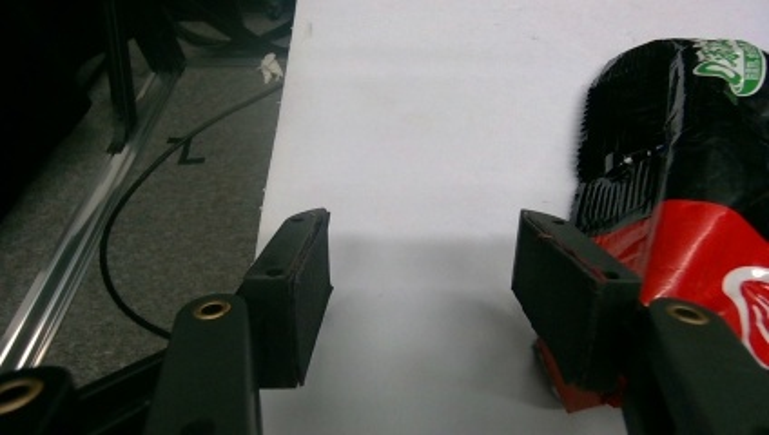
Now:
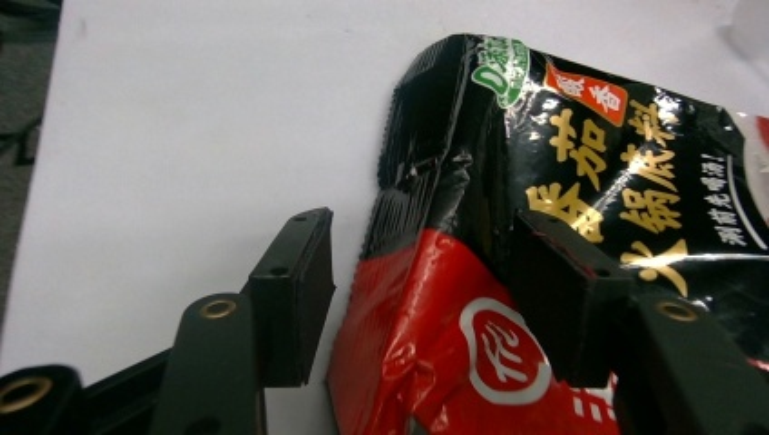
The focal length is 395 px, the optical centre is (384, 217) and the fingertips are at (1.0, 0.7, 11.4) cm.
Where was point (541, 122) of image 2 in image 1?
out of view
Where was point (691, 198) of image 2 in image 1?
out of view
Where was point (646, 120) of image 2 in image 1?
out of view
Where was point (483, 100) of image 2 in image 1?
[712, 90]
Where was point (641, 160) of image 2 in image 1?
out of view
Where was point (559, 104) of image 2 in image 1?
out of view
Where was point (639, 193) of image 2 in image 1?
out of view
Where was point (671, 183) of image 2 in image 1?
out of view
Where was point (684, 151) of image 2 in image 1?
out of view
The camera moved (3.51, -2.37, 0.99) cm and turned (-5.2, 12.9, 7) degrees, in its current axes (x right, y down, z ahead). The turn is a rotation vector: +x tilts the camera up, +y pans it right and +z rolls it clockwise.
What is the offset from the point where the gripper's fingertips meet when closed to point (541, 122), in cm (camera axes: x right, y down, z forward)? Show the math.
In image 1: out of view, so can't triangulate
Depth ≈ 12.4 cm
Right of the camera = (x - centre x) × depth / focal length = (541 - 384) × 12.4 / 395 = 4.9 cm
Down from the camera = (y - centre y) × depth / focal length = (122 - 217) × 12.4 / 395 = -3.0 cm
Offset = (right, down, depth) - fingertips = (4.9, -3.0, 12.4) - (1.0, 0.7, 11.4) = (3.9, -3.7, 1.0) cm
If I closed now, would that point be between the fingertips? no
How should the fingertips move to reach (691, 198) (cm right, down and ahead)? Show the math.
In image 1: out of view, so can't triangulate
Depth ≈ 12.4 cm
Right of the camera ≈ 9.8 cm
Down from the camera ≈ -0.6 cm
Offset = (right, down, depth) - fingertips = (9.8, -0.6, 12.4) - (1.0, 0.7, 11.4) = (8.8, -1.3, 1.0) cm
If I closed now, would that point be between the fingertips? no
